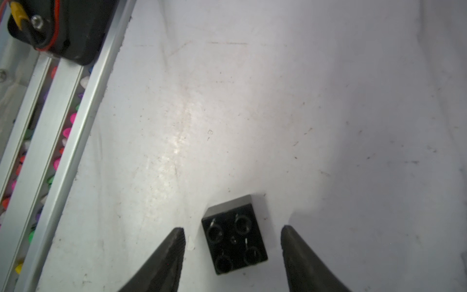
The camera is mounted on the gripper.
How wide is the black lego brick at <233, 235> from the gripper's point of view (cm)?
3.1 cm.
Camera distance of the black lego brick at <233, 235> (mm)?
96 mm.
